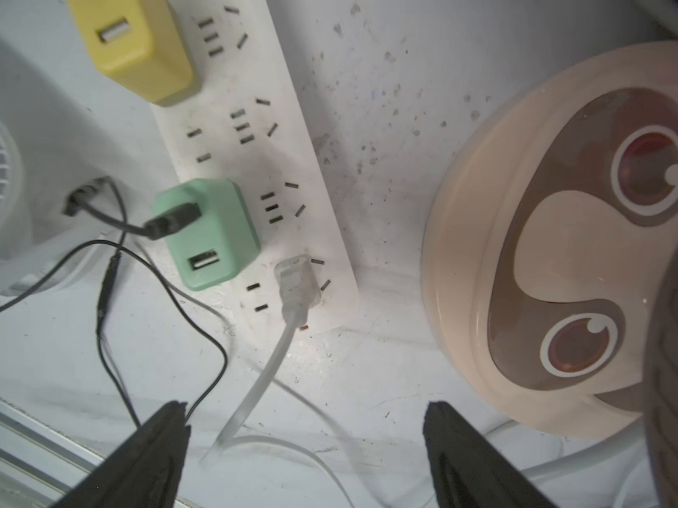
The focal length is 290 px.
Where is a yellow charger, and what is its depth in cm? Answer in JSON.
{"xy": [137, 47], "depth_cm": 10.6}
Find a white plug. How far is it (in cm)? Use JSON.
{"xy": [296, 282], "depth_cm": 14.4}
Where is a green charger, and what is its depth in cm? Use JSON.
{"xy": [211, 233], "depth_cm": 11.3}
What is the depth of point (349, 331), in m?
0.197
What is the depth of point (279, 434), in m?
0.212
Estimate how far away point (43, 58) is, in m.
0.171
